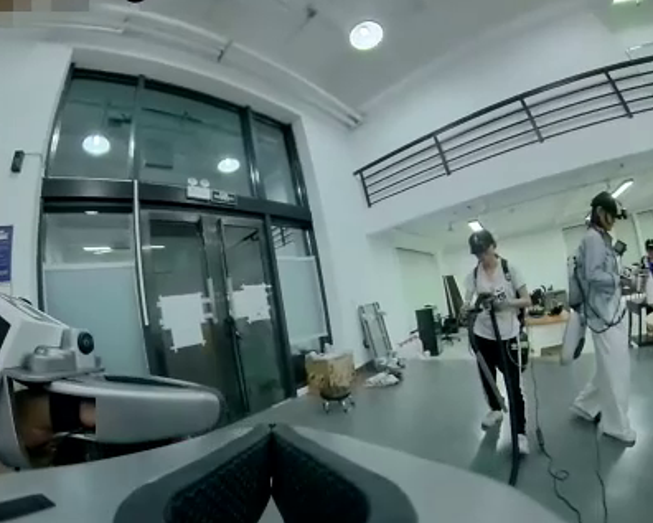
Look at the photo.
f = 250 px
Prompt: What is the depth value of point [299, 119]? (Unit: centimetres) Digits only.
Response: 441

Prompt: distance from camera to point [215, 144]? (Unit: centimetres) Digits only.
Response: 324

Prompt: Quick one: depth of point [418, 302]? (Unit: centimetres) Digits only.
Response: 659

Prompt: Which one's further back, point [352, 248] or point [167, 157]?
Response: point [352, 248]

